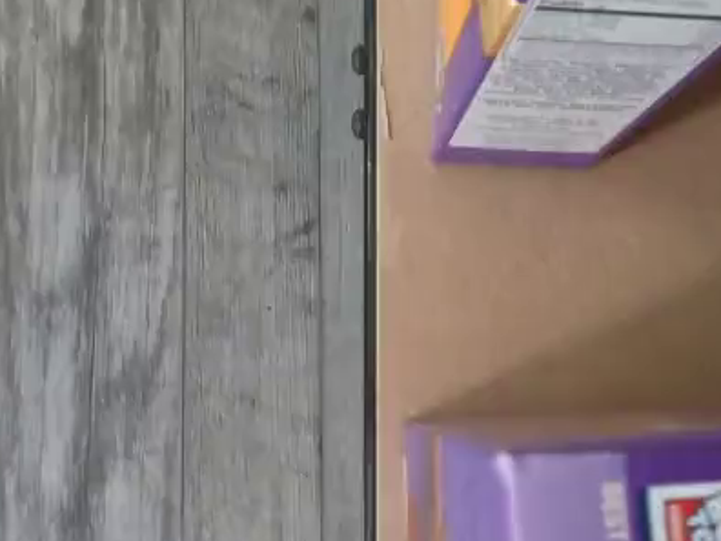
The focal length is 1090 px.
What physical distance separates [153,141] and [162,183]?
1.5 cm

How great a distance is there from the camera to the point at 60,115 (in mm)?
384

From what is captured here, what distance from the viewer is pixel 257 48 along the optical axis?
1.285 feet

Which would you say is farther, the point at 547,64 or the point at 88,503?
the point at 88,503

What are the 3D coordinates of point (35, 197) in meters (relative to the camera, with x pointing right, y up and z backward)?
(-0.110, 0.024, -0.380)

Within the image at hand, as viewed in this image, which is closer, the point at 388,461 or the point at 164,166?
the point at 388,461

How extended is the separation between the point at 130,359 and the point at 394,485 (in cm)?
11.5

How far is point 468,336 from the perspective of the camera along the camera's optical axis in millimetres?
316

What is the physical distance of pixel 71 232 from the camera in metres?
0.380

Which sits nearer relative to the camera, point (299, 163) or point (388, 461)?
point (388, 461)

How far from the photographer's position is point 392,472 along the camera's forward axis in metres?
0.308

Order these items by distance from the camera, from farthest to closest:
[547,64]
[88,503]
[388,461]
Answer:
[88,503] → [388,461] → [547,64]

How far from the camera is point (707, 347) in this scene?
31.7cm

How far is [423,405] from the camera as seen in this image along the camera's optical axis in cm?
31.3

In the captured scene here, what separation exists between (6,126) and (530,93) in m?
0.209

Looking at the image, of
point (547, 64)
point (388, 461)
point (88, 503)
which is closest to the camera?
point (547, 64)

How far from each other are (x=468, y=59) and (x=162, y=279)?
17.1 centimetres

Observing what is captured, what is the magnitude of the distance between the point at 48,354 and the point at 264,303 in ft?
0.242

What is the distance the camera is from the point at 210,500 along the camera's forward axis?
1.220ft

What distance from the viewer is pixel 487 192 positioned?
320mm

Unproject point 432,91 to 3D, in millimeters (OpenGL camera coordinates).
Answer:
(21, 52, -323)

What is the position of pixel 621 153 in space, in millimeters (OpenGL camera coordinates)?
(77, 34, -322)
